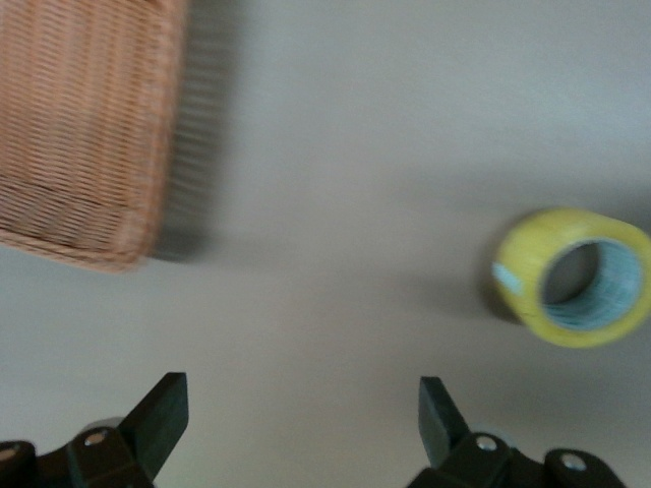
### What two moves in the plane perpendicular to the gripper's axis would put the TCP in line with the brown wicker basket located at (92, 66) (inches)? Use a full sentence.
Aligning the claw with the brown wicker basket located at (92, 66) in the gripper frame takes 7.2 in to the left and 7.7 in up.

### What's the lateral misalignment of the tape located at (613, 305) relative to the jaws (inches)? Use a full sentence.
The off-center distance of the tape located at (613, 305) from the gripper centerline is 9.8 in to the right.

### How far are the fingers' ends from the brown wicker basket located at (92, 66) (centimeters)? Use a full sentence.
The straight-line distance between the gripper tips and the brown wicker basket located at (92, 66) is 32.0 cm.

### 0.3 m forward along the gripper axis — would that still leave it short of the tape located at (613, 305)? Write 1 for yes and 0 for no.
0

